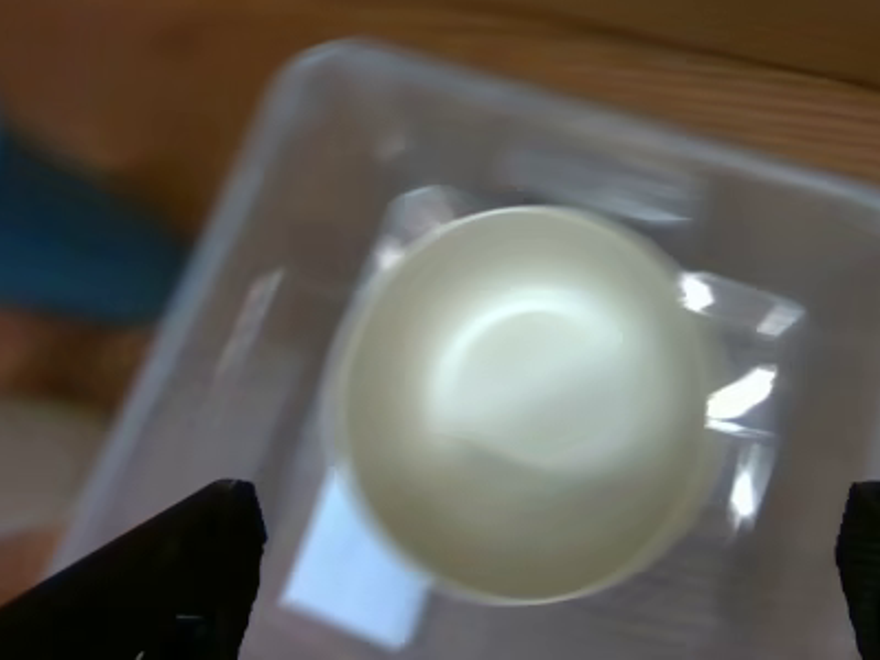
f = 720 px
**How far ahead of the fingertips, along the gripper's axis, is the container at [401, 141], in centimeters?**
Roughly 27.1 centimeters.

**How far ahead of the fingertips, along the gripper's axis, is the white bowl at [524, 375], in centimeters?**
Roughly 22.3 centimeters.

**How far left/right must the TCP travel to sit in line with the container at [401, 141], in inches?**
Estimate: 2.7 inches to the left.

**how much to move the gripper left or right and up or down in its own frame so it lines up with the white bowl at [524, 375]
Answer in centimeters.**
It's 0.9 centimeters to the left and 12.4 centimeters down.

